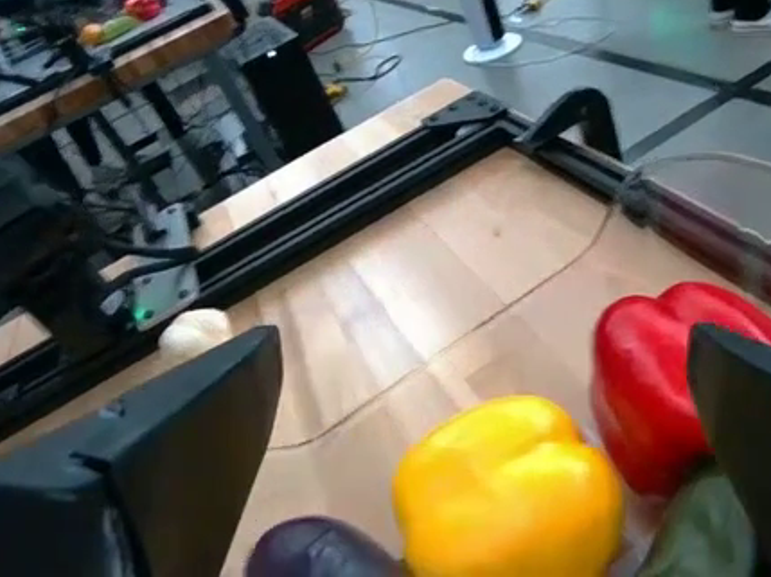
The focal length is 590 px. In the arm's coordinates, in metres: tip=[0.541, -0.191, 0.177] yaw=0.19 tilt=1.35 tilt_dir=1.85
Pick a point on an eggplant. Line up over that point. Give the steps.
Eggplant: pixel (313, 547)
Going straight down, the gripper lands: below the picture
Gap right in the picture ≈ -0.078 m
Gap up in the picture ≈ 0.019 m
Picture right, in the arm's axes = (cos(yaw), sin(yaw)) = (cos(0.19), sin(0.19)) = (0.982, 0.189)
Picture up, in the arm's axes = (-sin(yaw), cos(yaw)) = (-0.189, 0.982)
Move = gap right * picture right + gap up * picture up = -0.078 * (0.982, 0.189) + 0.019 * (-0.189, 0.982) = (-0.080, 0.004) m
Target = tip + move = (0.541, -0.191) + (-0.080, 0.004) = (0.461, -0.187) m
Distance to move = sqrt((-0.080)^2 + 0.004^2) = 0.080 m
Lined up before the move (within 0.02 m)? 0.080 >= 0.02, so no
